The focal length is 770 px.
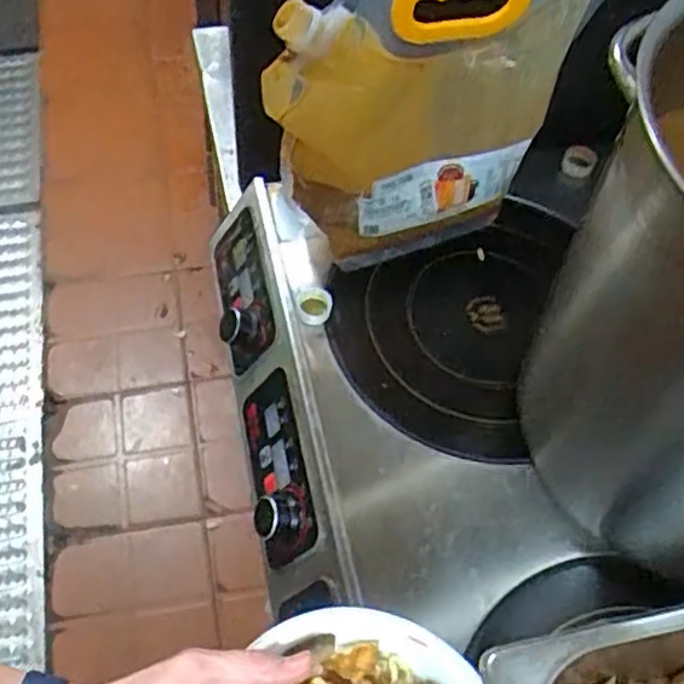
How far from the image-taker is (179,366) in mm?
1665

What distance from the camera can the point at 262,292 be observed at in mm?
701

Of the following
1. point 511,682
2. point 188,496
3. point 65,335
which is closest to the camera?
point 511,682

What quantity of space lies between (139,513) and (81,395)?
30.4cm

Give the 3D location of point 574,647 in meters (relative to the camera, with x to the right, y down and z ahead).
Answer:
(0.119, 0.156, 0.402)

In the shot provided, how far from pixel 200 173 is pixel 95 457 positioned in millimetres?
756

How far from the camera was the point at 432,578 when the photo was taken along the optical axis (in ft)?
1.861

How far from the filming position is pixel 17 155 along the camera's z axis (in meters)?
2.215

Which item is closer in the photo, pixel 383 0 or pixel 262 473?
pixel 383 0

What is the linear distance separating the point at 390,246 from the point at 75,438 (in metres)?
1.096

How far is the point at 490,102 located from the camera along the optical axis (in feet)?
2.093

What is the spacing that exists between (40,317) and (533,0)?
1512 mm

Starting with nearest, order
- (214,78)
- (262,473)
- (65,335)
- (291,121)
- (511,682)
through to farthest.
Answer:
(511,682)
(291,121)
(262,473)
(214,78)
(65,335)

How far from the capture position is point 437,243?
71.9 cm

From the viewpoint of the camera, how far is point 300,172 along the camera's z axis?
62.7 cm

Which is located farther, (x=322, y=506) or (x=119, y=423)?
(x=119, y=423)

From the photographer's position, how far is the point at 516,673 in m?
0.399

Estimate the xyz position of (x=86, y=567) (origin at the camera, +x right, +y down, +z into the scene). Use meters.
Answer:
(-0.491, 0.433, 1.459)

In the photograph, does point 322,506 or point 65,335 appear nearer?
point 322,506

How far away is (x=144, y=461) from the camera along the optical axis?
5.105 ft

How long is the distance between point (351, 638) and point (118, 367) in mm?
1315

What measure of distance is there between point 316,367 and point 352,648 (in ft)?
0.826

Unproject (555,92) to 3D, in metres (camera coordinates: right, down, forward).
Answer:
(0.182, -0.213, 0.672)
